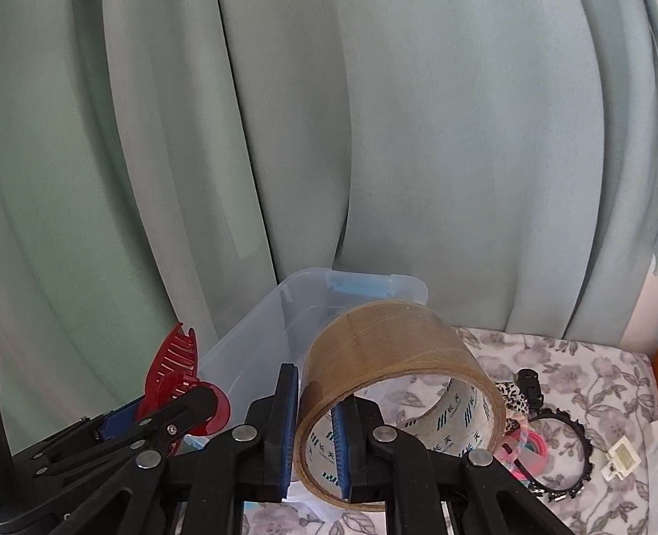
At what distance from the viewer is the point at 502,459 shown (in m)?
0.260

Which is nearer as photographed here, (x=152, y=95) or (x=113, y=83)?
(x=113, y=83)

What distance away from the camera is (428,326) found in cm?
11.0

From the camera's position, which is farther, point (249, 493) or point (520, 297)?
point (520, 297)

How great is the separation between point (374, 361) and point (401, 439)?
28 millimetres

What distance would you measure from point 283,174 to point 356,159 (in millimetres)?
102

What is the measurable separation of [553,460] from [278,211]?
19.63 inches

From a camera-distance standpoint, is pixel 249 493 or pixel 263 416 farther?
pixel 263 416

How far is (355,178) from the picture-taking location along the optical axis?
1.276ft

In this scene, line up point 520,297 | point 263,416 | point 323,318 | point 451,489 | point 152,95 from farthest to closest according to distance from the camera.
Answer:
point 323,318 → point 520,297 → point 152,95 → point 263,416 → point 451,489

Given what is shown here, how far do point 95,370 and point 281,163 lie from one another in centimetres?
37.9

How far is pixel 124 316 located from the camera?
34.3 centimetres

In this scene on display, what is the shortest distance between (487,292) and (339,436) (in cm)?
43.0

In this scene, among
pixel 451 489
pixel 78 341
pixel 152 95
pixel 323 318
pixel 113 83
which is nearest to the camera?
pixel 451 489

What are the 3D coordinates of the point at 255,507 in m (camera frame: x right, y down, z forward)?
(-0.085, 0.289, 0.290)

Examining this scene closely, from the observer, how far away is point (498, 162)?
1.050ft

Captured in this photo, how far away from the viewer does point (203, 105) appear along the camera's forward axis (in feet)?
1.026

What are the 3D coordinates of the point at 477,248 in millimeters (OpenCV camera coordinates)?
(204, -28, 396)

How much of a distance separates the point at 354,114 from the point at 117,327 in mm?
398

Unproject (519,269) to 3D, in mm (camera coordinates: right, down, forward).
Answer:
(267, -2, 381)

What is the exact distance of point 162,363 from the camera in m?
0.174

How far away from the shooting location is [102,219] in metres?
0.297

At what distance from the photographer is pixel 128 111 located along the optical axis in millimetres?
235
